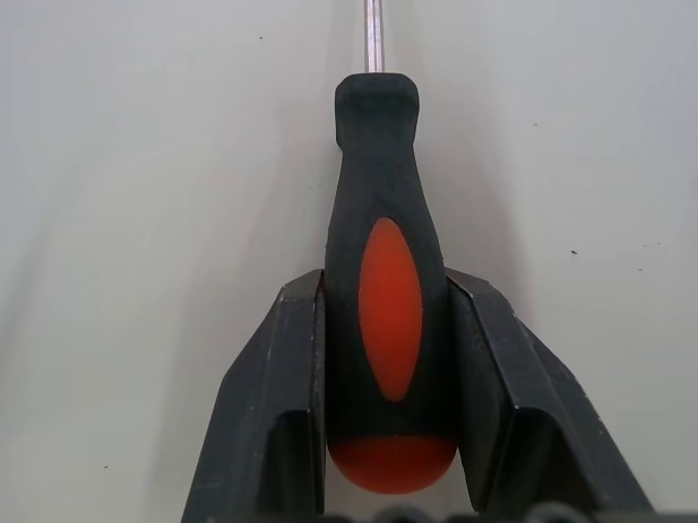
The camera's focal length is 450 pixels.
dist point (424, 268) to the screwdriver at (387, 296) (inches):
0.3
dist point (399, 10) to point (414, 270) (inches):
3.9
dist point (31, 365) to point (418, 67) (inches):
4.9
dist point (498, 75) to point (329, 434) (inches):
4.3
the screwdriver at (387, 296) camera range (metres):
0.076
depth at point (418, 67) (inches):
5.1
